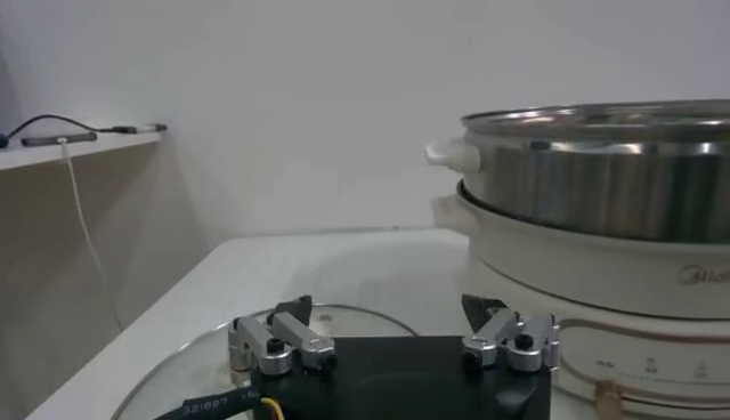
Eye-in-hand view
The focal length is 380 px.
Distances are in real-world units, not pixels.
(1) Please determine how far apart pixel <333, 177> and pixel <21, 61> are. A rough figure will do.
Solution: 59 cm
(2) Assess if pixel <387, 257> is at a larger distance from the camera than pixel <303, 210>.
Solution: no
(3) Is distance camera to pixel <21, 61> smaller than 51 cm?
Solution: no
